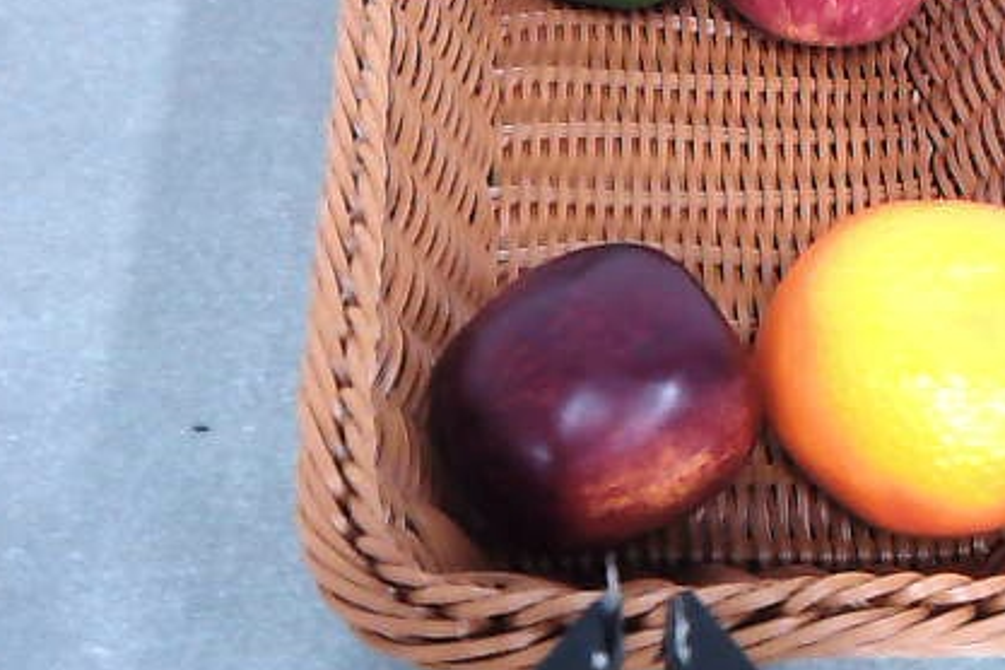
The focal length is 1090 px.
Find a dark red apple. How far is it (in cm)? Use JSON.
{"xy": [589, 396], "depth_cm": 20.5}
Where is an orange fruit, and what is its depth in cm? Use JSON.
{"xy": [938, 367], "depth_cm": 21.5}
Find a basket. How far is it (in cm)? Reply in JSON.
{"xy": [410, 273], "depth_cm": 23.7}
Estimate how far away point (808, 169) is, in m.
0.317
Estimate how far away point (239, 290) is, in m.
0.289
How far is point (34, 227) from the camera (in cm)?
29.1
